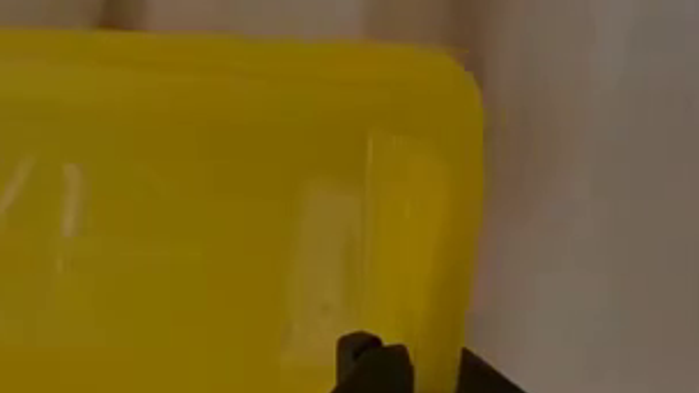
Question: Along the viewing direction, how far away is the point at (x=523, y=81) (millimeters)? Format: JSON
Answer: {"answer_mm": 144}

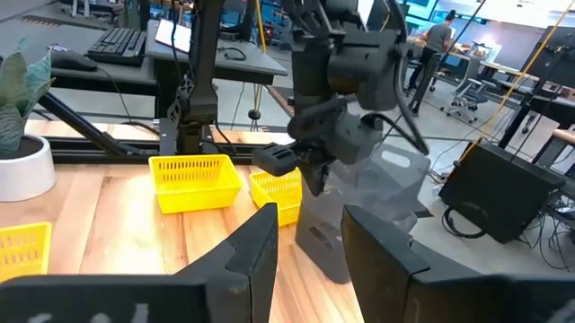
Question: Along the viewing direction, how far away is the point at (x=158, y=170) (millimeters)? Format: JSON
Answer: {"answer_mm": 551}

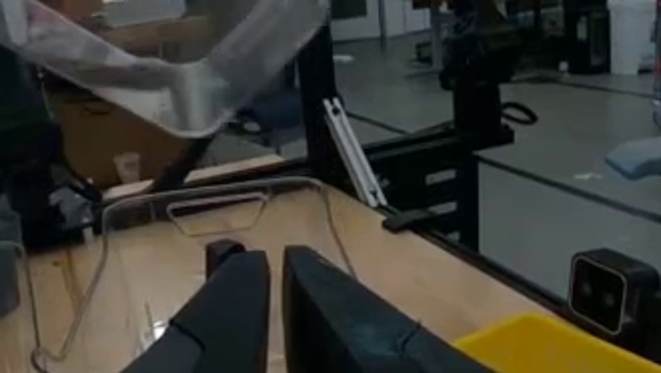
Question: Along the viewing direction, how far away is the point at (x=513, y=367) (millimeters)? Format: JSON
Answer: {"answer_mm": 386}

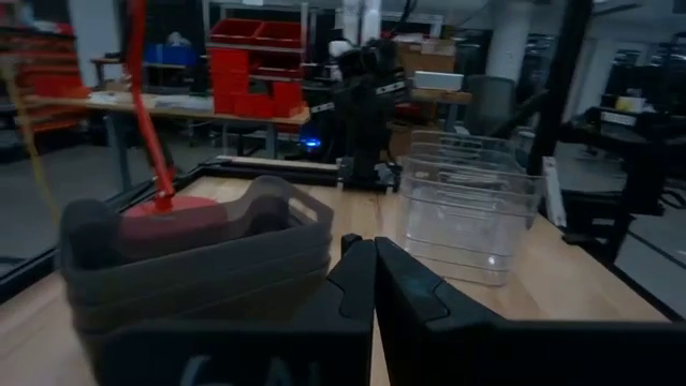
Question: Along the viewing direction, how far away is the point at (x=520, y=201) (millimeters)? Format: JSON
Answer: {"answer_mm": 382}

